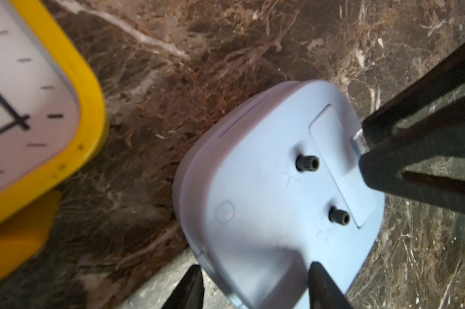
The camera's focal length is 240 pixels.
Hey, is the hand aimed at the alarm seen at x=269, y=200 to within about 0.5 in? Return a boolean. False
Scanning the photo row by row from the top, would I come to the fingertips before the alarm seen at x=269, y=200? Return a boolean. False
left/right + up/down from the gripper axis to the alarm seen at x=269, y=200 0.2 in to the right, then 1.2 in up
